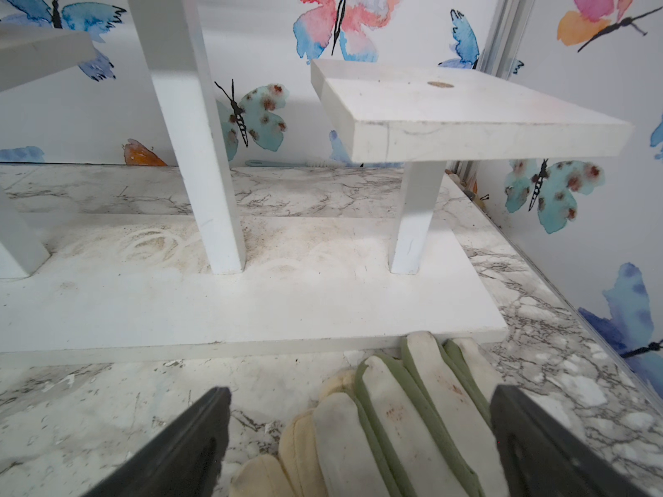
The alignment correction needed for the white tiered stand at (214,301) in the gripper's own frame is 11.3 cm to the left and 4.8 cm down.
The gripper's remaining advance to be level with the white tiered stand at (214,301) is 11.7 cm.
